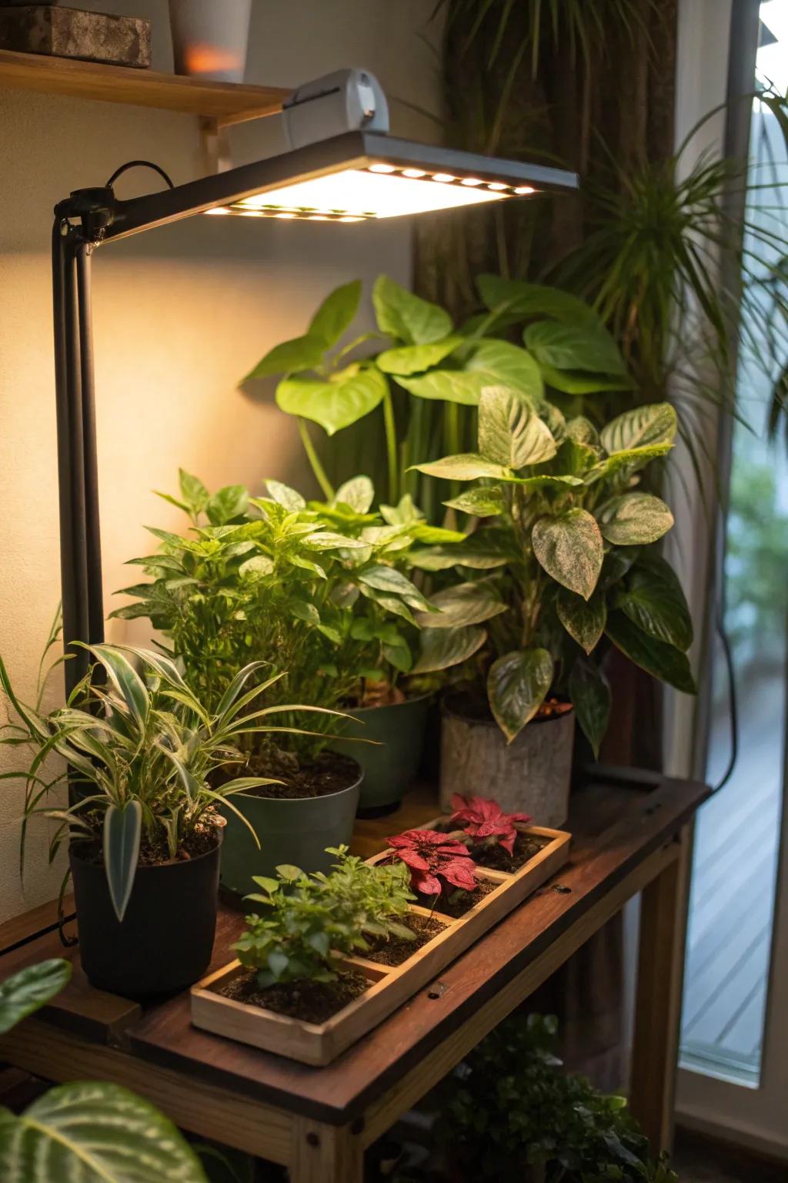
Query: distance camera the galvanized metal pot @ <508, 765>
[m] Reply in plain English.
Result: From the lens, the galvanized metal pot @ <508, 765> is about 2.018 meters away.
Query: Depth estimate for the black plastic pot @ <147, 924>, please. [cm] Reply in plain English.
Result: The camera sees the black plastic pot @ <147, 924> at a depth of 160.4 centimeters.
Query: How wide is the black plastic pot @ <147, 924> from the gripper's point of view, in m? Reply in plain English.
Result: The physical width of the black plastic pot @ <147, 924> comes out to 0.131 meters.
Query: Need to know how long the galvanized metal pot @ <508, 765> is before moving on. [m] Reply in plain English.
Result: Taking its longest dimension, the galvanized metal pot @ <508, 765> measures about 0.149 meters.
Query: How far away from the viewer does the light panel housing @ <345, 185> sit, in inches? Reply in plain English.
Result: The range from the camera to the light panel housing @ <345, 185> is 61.2 inches.
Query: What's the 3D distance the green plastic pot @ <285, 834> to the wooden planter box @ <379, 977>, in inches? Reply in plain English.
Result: Going straight from the green plastic pot @ <285, 834> to the wooden planter box @ <379, 977> covers 8.3 inches.
